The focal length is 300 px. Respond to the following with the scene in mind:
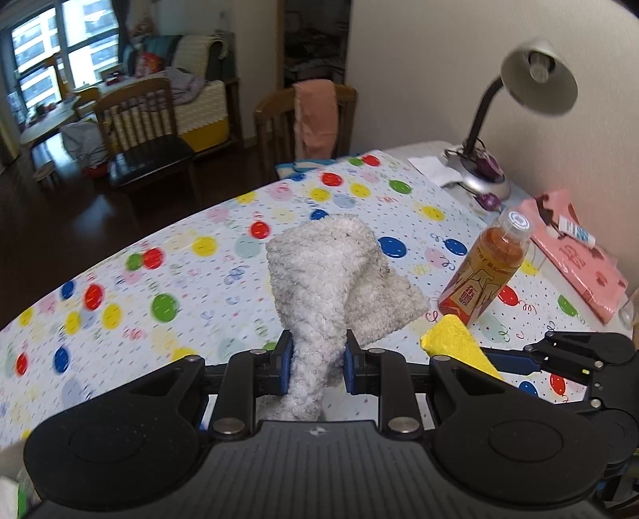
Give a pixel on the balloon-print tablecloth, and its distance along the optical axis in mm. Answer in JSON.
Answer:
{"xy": [199, 255], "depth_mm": 451}

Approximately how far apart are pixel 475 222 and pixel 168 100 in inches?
60.05

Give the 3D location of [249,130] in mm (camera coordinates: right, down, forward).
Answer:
(-478, -959, 1926)

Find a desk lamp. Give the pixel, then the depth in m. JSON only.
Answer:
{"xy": [531, 80], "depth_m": 0.336}

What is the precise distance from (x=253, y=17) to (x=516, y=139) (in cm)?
168.7

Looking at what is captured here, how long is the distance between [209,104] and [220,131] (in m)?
0.211

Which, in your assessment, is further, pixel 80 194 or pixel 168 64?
pixel 168 64

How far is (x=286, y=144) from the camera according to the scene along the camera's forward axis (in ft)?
3.309

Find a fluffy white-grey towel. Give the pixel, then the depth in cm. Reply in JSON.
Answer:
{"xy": [328, 272], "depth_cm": 13.7}

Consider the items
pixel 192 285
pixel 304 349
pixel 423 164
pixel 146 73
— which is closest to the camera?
pixel 304 349

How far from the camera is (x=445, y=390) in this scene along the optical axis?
0.236 ft

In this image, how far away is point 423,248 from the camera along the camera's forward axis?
1.593 ft

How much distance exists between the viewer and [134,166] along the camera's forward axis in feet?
3.882

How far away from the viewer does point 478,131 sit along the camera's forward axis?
0.579 m

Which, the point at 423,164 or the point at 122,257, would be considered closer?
the point at 122,257

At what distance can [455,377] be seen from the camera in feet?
0.259

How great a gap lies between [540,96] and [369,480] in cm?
58.6

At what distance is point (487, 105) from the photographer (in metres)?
0.521

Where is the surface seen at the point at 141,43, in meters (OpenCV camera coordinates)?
(-2.154, -2.749, 2.434)

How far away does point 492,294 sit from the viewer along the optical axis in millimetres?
325
